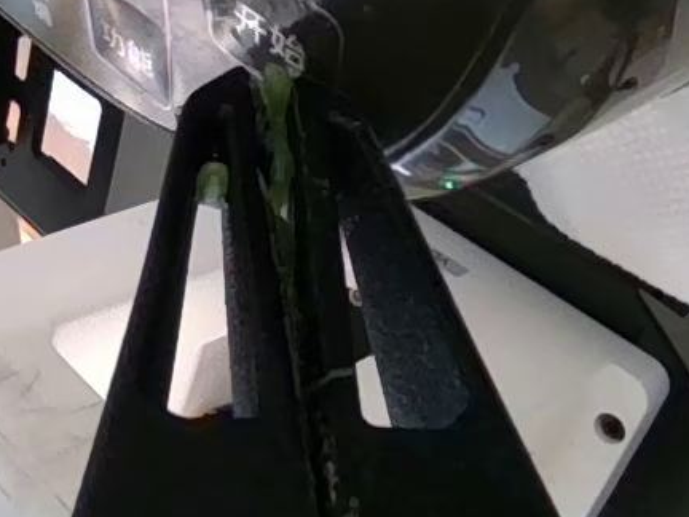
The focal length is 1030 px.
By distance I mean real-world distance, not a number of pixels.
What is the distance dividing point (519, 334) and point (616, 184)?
2.61 inches

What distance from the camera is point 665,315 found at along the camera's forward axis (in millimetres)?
405

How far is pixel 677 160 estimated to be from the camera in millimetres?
336

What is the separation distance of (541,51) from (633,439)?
0.298 metres

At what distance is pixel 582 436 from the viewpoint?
38.4 cm

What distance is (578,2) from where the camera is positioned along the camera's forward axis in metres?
0.098

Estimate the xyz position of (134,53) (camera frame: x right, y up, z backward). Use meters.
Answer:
(-0.030, 0.030, -0.146)

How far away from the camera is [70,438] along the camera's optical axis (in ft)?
0.877

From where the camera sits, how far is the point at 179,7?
0.130 metres

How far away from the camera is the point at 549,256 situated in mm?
405

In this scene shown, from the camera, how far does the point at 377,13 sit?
0.339 ft

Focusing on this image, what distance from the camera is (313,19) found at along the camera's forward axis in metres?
0.110

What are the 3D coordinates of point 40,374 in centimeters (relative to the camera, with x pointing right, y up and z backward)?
(-8.5, -3.2, -28.3)

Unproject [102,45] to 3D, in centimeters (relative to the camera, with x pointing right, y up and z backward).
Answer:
(-3.7, 3.2, -15.1)

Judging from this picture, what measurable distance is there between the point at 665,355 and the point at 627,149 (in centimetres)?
8.6
